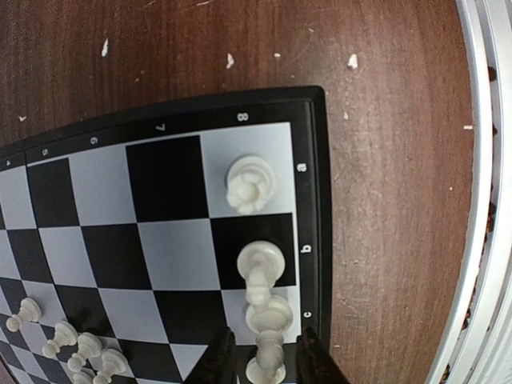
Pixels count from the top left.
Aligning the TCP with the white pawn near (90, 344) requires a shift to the left.
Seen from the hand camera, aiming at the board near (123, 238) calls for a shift up.
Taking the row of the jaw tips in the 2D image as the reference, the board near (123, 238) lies above it.
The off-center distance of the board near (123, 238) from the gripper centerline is 2.4in to the left.
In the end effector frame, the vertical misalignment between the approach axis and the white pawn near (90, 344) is 1.2in down.
